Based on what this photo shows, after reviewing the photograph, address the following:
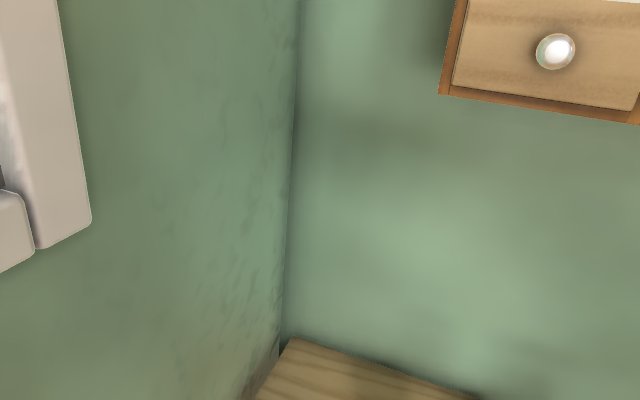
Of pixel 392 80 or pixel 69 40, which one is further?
pixel 392 80

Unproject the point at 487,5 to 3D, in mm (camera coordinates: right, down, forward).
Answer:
(94, -109, 240)

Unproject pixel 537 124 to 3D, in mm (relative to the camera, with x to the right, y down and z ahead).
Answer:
(202, -70, 397)

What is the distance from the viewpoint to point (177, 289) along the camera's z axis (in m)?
0.335

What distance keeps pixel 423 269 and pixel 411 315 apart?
69 mm

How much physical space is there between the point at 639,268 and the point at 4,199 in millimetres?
503

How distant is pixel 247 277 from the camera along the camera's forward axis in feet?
1.510

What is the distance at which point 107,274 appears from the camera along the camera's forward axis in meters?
0.258

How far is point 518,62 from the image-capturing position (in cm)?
24.6

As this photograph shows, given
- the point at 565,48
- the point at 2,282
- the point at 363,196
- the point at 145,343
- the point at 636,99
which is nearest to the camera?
the point at 2,282

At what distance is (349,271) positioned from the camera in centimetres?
53.5

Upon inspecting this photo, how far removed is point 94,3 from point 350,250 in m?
0.381

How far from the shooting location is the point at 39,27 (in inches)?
6.31

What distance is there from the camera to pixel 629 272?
16.50 inches

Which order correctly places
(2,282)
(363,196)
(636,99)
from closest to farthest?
(2,282) → (636,99) → (363,196)

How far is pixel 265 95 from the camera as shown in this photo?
1.320ft

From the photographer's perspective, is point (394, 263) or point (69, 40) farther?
point (394, 263)

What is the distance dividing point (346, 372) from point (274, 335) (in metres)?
0.112

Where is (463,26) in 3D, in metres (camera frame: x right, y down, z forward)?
(0.088, -0.106, 0.261)

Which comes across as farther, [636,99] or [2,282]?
[636,99]

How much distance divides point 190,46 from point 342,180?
0.248 m

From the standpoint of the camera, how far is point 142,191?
0.889 feet

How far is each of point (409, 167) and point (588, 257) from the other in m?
0.198
